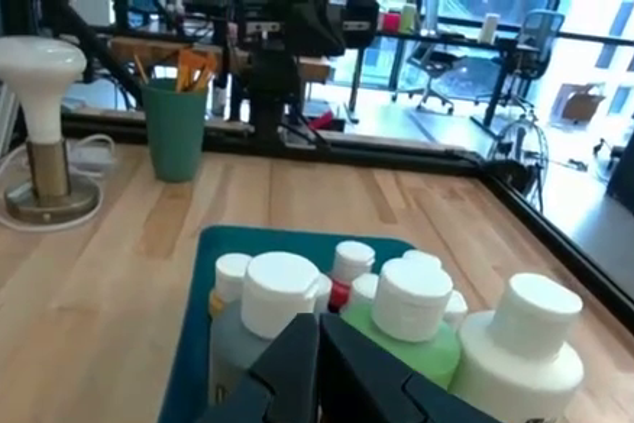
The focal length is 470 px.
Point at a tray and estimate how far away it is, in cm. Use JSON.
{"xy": [222, 239], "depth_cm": 40.3}
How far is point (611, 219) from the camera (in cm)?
303.2
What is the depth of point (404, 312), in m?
0.17
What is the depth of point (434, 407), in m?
0.06
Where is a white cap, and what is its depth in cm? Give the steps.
Location: (416, 287)
Edge pixels: (376, 289), (442, 311)
Apparent size = sqrt((442 - 376)^2 + (311 - 289)^2) = 70 px
Actual size ≈ 2.5 cm
Distance from the camera = focal length * actual size / apparent size = 470 * 2.5 / 70 = 16.8 cm
